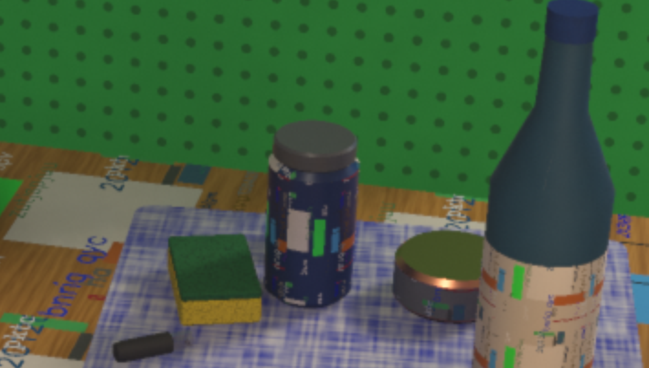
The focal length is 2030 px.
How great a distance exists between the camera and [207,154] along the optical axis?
187.1cm

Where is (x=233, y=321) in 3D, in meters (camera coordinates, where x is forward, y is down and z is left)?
(1.429, 0.096, 0.064)

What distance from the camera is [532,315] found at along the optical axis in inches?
48.42

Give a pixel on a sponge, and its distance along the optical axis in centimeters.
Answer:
[214, 279], 143.5 centimeters

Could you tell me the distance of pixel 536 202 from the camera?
120.0 centimetres

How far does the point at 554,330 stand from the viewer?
123.4cm

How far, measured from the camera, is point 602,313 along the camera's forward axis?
1.47 m

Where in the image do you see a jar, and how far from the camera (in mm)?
[311, 213], 1416 mm

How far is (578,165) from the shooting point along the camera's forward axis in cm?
119.9

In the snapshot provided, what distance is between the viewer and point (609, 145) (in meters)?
1.80

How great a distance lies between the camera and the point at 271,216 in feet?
4.71

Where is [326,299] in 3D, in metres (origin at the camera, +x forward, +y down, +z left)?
(1.450, 0.082, -0.001)
